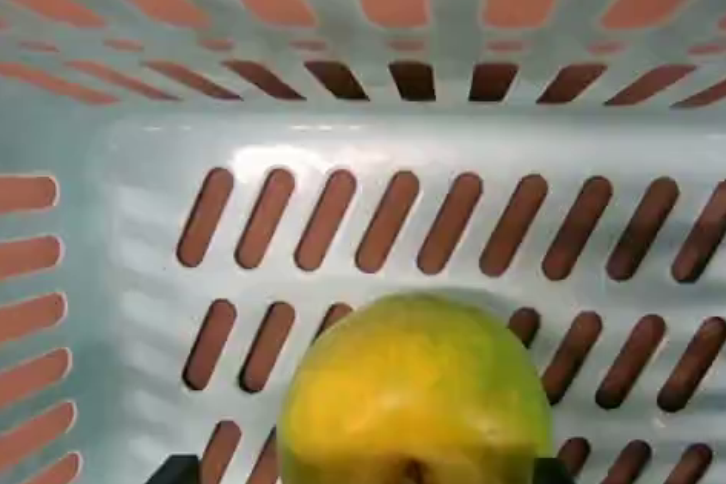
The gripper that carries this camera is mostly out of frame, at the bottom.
**Question:** vertical offset, wrist-cam image, gripper line to the green apple at 415,438
**Answer:** Up: 0.4 inches.

**Question:** Measure the sideways offset of the green apple at 415,438 from the jaws.
**Answer:** Right: 0.5 inches.

